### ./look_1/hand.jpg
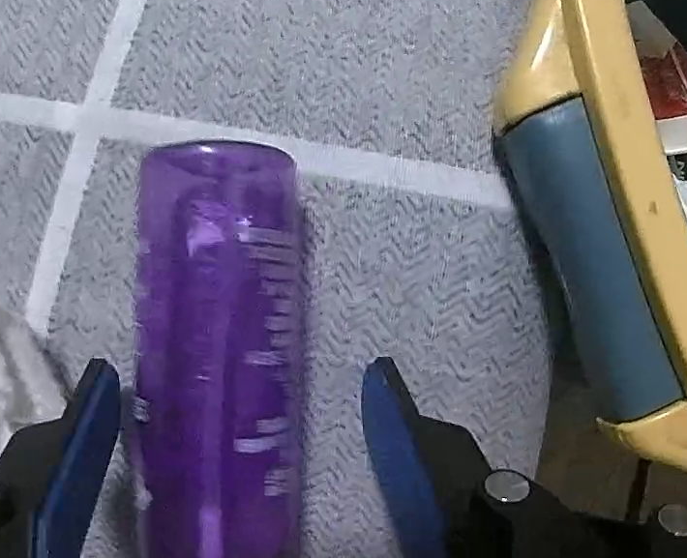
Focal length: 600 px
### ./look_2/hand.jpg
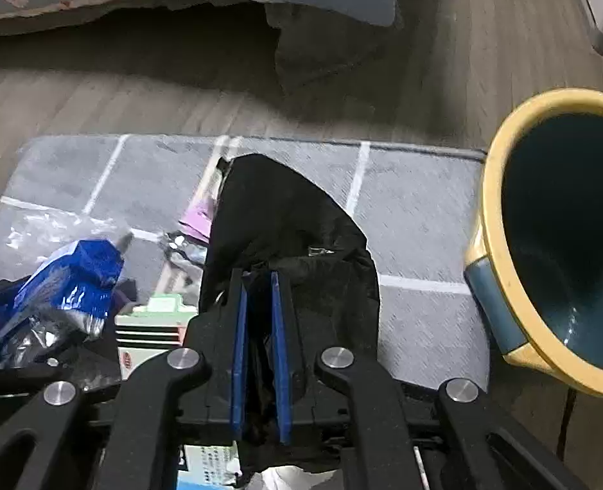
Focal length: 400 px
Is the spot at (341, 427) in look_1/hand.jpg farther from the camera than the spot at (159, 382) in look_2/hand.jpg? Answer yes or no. Yes.
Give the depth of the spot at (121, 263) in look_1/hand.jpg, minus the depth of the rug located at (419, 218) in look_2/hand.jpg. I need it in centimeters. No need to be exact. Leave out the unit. -16
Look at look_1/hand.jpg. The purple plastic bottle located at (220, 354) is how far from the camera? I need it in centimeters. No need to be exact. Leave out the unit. 10
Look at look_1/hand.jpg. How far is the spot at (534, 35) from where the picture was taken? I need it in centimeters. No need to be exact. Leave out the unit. 11
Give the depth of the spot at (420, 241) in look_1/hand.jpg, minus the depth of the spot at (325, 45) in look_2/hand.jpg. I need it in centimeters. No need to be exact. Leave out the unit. -49
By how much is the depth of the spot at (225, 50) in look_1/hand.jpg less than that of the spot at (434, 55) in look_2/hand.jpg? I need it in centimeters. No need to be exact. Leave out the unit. 53
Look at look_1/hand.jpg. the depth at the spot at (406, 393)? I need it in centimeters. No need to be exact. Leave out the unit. 11
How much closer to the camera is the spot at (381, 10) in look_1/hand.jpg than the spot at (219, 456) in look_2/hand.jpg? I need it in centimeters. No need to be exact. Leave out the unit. 8
